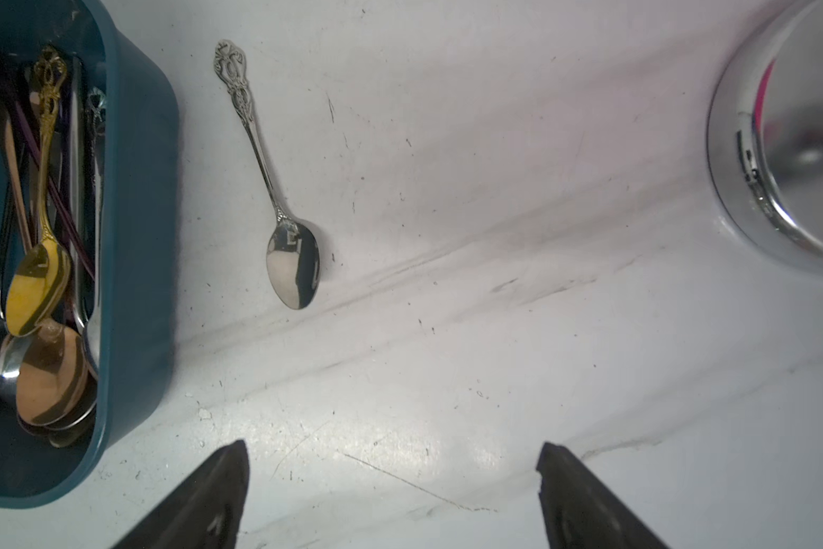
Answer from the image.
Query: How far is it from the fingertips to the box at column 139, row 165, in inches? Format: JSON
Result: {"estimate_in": 7.4}
